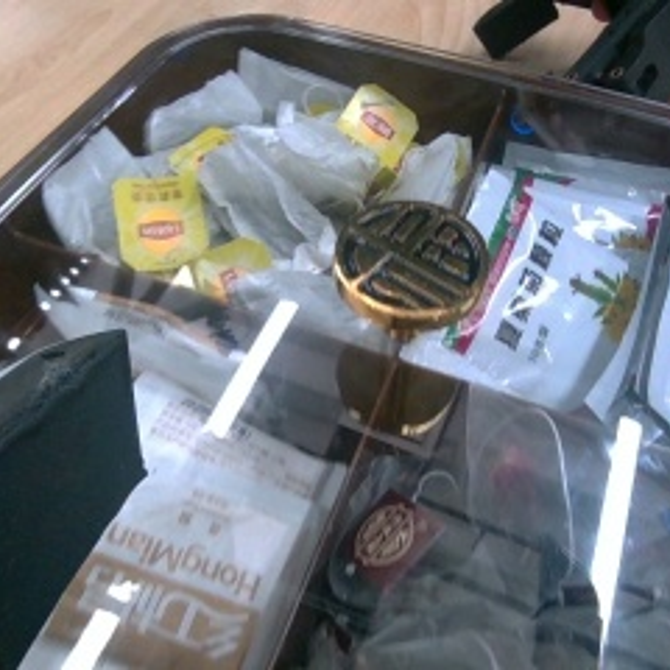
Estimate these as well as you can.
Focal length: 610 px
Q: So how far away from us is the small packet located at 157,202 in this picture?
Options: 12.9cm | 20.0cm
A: 20.0cm
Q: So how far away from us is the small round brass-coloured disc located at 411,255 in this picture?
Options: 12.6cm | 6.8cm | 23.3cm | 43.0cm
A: 12.6cm
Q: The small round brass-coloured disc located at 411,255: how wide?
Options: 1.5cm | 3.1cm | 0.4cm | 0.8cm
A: 3.1cm
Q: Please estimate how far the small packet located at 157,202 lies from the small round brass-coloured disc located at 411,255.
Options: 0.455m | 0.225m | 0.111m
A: 0.111m
